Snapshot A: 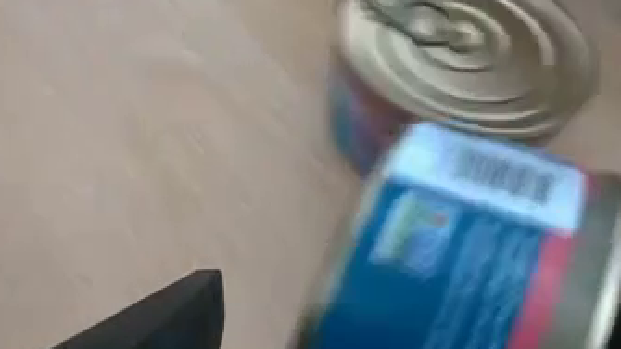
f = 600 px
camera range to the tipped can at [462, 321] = 9 centimeters
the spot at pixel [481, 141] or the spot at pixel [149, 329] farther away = the spot at pixel [481, 141]
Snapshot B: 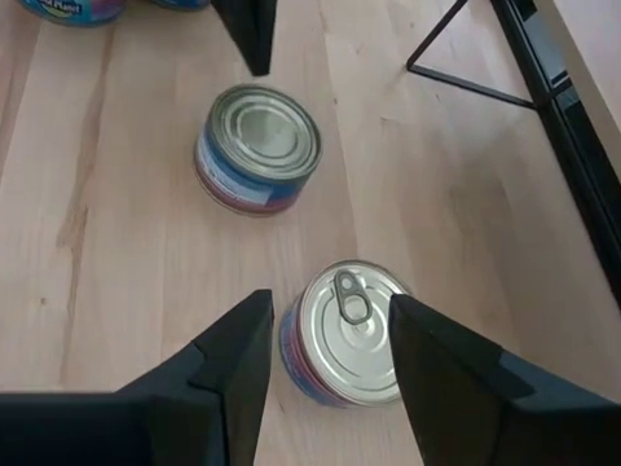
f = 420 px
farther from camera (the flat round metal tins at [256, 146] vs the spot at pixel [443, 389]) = the flat round metal tins at [256, 146]
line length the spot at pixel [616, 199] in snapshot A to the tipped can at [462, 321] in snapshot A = 4 centimeters
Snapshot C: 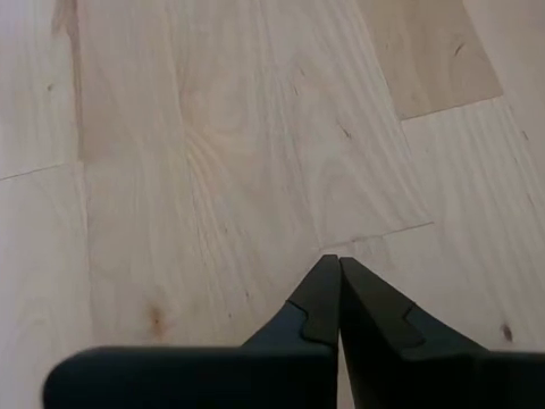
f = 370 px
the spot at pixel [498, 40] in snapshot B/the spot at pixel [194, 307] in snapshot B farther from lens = the spot at pixel [498, 40] in snapshot B
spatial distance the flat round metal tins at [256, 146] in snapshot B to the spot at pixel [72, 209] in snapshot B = 12 centimeters
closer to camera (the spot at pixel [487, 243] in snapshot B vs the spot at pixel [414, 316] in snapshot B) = the spot at pixel [414, 316] in snapshot B
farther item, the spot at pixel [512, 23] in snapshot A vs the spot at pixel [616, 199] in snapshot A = the spot at pixel [512, 23] in snapshot A
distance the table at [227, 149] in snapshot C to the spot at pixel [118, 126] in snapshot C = 5 centimeters
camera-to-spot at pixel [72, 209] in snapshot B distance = 24 centimeters
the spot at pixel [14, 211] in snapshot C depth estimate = 17 centimeters
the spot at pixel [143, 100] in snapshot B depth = 30 centimeters
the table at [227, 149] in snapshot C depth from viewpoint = 16 centimeters
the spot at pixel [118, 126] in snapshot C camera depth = 17 centimeters
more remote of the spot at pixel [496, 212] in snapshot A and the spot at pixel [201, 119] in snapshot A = the spot at pixel [201, 119] in snapshot A
